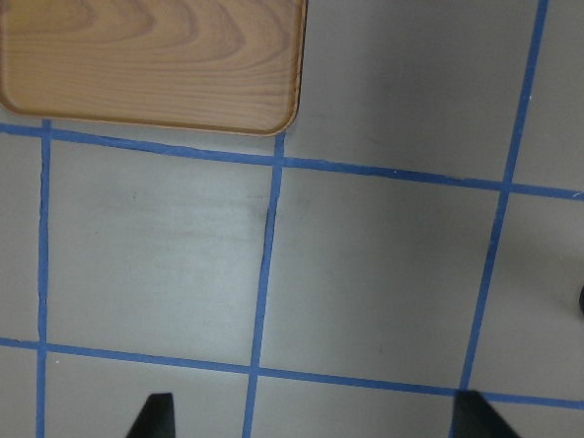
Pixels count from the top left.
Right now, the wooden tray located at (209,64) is 38.3 centimetres from the gripper tips.
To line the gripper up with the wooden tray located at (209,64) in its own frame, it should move 7.8 centimetres left and 19.9 centimetres up.
